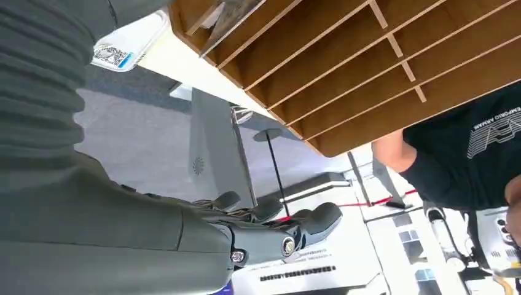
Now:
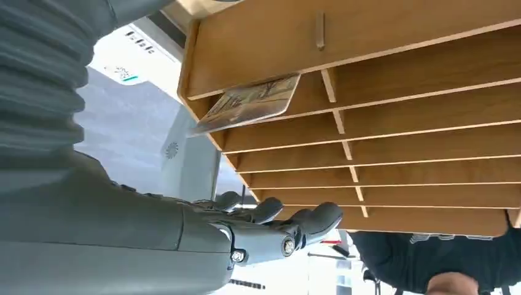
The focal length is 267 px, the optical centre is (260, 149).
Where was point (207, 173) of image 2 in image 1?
[239, 175]
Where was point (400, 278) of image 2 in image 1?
[472, 198]
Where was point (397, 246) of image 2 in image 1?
[455, 168]
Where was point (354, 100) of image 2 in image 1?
out of view
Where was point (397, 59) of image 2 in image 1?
out of view
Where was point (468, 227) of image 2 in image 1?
out of view
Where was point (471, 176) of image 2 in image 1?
out of view
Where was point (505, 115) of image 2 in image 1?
out of view
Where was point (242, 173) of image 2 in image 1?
[273, 106]
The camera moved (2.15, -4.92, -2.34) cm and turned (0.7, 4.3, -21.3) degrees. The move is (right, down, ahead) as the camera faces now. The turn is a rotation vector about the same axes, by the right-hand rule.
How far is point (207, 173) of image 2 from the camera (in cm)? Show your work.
Match in image 1: (239, 175)
Lens distortion: small
Corrected for the turn = (239, 175) rotated by (-0.7, -4.3, 21.3) degrees = (210, 165)
Shift in y = 165 - 173 = -8 px, too small to triangulate
Depth by eye ≈ 148.1 cm
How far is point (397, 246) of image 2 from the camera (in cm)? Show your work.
Match in image 1: (455, 168)
Lens distortion: small
Corrected for the turn = (455, 168) rotated by (-0.7, -4.3, 21.3) degrees = (407, 233)
Shift in y = 233 - 246 = -13 px
Pixels from centre = 233 - 149 = 84 px
Depth = (focal length × move down - pixels from centre × move ahead) / shift = (267 × (-4.92) - 84 × (-2.34)) / (-13) = (-1313.64 - (-196.56)) / (-13) = -1117.08 / (-13) = 85.9 cm
